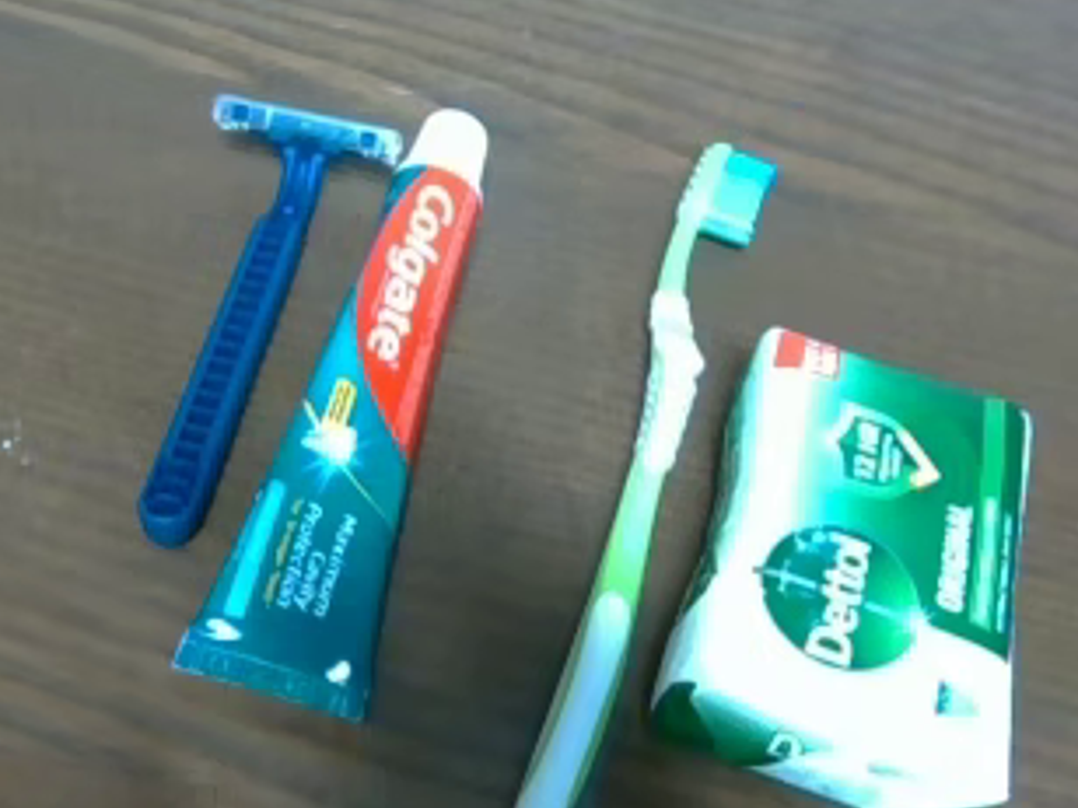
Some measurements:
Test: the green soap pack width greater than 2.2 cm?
yes
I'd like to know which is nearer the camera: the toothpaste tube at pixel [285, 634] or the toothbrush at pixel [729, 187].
toothpaste tube
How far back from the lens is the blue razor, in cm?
27.1
